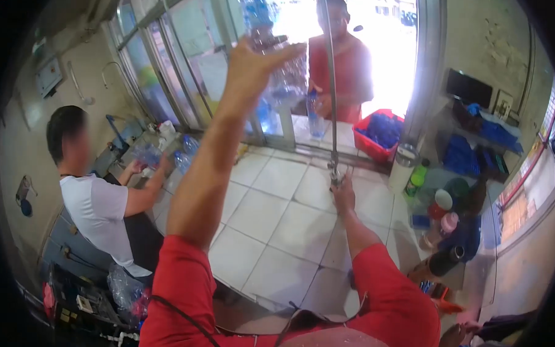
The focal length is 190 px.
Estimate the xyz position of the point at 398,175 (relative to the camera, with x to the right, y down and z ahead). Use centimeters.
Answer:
(45.6, 0.8, 60.8)

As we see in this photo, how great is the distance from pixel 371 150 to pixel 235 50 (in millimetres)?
734

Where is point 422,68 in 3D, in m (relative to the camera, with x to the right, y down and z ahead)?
(0.421, -0.305, 0.363)

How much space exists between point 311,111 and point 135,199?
91.6 cm

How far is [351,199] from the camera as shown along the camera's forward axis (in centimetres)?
63.7

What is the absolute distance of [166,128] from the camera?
4.056 feet

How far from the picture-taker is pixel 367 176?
0.738 metres

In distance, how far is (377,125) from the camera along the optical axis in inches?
31.59

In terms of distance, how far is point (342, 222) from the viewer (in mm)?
620

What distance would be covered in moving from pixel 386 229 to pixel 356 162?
336mm

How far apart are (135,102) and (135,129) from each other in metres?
0.329

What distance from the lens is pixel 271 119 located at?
0.976m

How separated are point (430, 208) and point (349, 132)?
0.553 meters

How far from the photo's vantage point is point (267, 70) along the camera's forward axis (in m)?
0.199

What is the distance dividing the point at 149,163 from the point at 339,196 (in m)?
1.065

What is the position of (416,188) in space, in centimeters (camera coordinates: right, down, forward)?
(51.0, 5.9, 55.6)

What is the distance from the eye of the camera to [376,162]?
754mm

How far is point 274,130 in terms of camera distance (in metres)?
1.021
